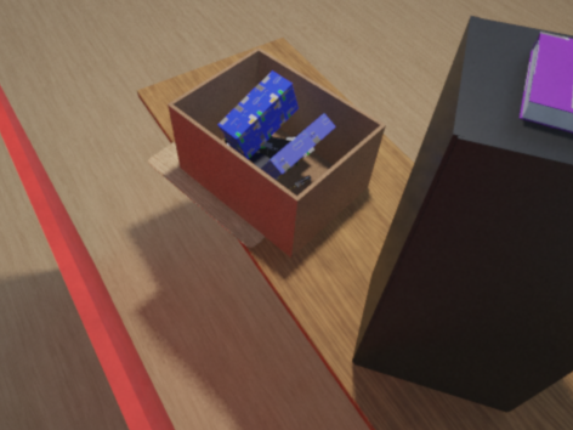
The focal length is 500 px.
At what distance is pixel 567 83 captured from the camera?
516 millimetres

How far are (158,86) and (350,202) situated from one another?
69.8 centimetres

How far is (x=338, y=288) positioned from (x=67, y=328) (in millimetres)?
1185

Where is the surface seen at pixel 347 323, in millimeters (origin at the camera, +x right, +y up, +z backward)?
(132, -235, -1078)

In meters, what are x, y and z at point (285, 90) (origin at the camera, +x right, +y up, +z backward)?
(-0.001, 0.272, -1.087)

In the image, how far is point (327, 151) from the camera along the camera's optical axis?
1.321 meters

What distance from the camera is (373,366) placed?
1.003 metres

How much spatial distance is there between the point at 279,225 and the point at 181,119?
0.332m

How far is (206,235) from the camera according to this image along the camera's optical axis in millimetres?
2086

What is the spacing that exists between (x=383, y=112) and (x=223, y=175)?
1623 millimetres

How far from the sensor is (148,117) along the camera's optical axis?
2483 mm

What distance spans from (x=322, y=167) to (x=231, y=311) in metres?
0.806

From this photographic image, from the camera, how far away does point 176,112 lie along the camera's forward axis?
1.127m

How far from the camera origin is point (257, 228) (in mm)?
1199

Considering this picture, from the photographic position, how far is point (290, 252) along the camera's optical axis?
114.9 cm

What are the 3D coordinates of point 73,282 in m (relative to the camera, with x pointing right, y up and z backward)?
(-0.273, -0.086, -0.627)

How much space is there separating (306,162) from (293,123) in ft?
0.371

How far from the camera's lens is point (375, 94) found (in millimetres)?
2658
